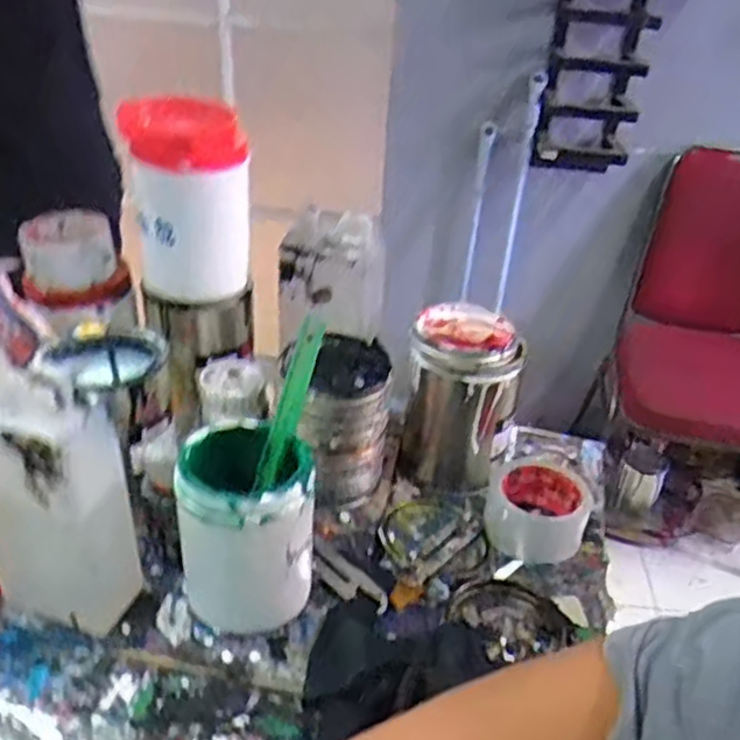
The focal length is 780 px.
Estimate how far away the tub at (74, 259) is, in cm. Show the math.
Edges: (21, 266), (127, 266)
True span ≈ 10.3 cm
Span in the image = 127 − 21 = 106 px
Distance from the camera = focal length × true span ÷ span in the image = 780 × 10.3 ÷ 106 = 75.8 cm
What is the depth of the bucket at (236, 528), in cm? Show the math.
Edges: (245, 420), (244, 636)
True span ≈ 16.8 cm
Span in the image = √((245 − 244)² + (636 − 420)²) = 216 px
Distance from the camera = focal length × true span ÷ span in the image = 780 × 16.8 ÷ 216 = 60.7 cm
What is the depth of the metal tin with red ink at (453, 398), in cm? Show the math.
Edges: (472, 304), (452, 495)
True span ≈ 19.3 cm
Span in the image = √((472 − 452)² + (495 − 304)²) = 192 px
Distance from the camera = focal length × true span ÷ span in the image = 780 × 19.3 ÷ 192 = 78.4 cm
